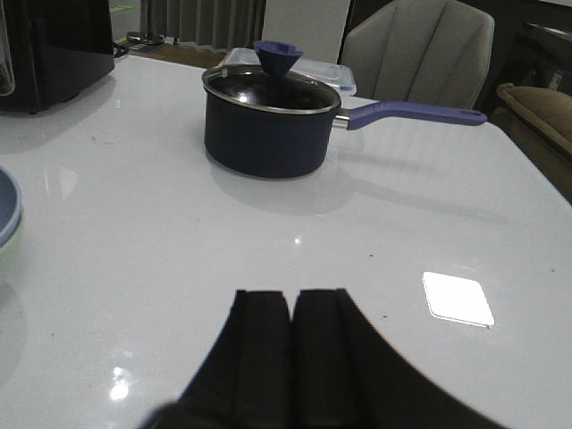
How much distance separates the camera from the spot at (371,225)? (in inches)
About 18.8 inches
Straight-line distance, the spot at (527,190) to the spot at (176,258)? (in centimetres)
About 50.5 centimetres
